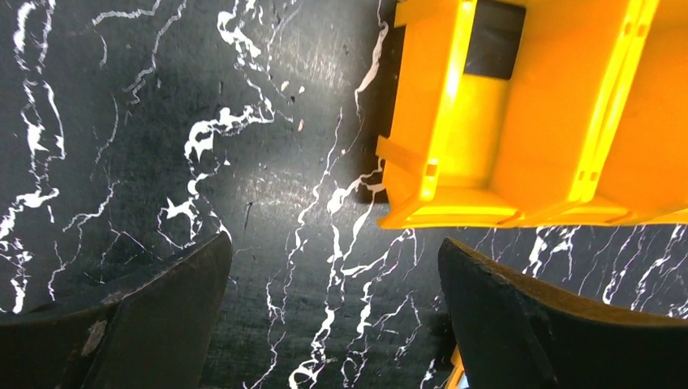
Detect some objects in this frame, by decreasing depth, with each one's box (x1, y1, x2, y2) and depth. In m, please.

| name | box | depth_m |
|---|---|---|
| yellow plastic storage bin | [596, 0, 688, 224] | 0.290 |
| yellow plastic storage bin | [527, 0, 660, 226] | 0.290 |
| black rectangular object | [464, 0, 526, 79] | 0.264 |
| yellow plastic storage bin | [377, 0, 645, 229] | 0.260 |

